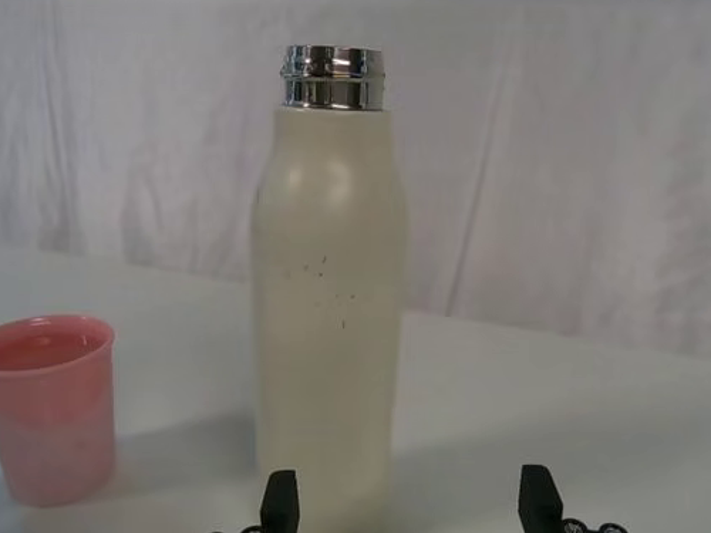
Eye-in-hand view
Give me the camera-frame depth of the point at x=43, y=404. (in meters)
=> approximately 0.267 meters
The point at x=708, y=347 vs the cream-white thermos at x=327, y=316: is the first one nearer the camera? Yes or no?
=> no
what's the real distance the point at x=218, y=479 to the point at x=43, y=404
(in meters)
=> approximately 0.100 meters
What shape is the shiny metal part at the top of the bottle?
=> It is a short cylinder.
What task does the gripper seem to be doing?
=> Approaching a bottle, perhaps to grasp it
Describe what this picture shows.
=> A cream-colored bottle with a shiny metal neck and a pink cup stand on a white surface in front of a pale fabric backdrop, with black gripper fingertips at the bottom edge.
